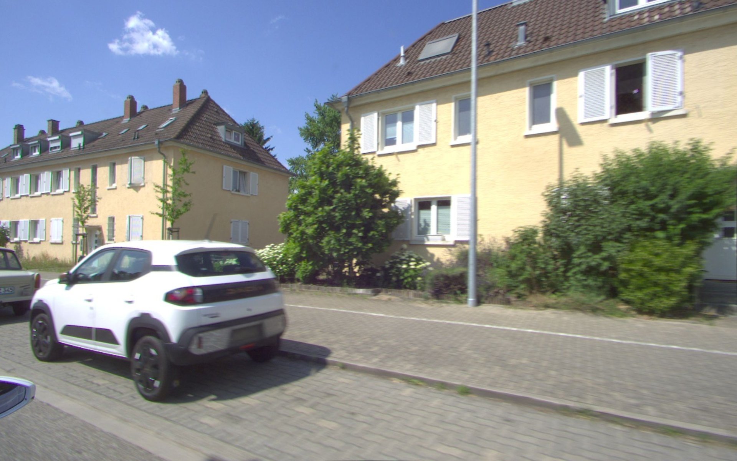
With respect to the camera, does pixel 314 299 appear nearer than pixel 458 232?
Yes

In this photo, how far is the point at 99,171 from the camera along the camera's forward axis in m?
21.5

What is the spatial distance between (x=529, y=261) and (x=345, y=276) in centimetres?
541

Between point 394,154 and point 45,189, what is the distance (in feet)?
80.4

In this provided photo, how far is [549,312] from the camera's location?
7581mm

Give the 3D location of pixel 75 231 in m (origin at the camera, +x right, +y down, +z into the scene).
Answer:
(-17.59, -0.36, 22.59)

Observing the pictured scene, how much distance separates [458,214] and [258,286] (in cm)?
826

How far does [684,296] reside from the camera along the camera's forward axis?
6623 millimetres

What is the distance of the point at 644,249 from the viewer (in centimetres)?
693

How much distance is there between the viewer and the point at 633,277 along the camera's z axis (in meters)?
6.97

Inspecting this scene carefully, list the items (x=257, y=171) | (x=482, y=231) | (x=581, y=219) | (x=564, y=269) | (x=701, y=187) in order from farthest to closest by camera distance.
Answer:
(x=257, y=171) → (x=482, y=231) → (x=564, y=269) → (x=581, y=219) → (x=701, y=187)

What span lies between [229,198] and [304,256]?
1293 centimetres

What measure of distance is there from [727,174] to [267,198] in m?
22.1

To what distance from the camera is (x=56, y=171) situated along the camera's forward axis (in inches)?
937

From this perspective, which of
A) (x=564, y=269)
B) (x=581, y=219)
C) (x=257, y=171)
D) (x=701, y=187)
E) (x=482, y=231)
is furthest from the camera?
(x=257, y=171)

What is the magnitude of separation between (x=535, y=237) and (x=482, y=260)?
2.32 metres

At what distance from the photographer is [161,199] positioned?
50.8 feet

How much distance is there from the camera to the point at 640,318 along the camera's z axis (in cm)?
690

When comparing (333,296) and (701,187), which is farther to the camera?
(333,296)

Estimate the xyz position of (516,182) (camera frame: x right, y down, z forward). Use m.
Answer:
(4.10, -1.47, 10.45)

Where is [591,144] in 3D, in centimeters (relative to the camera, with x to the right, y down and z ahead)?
(563, -227, 953)

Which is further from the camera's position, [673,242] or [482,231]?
[482,231]

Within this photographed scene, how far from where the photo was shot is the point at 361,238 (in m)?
12.0
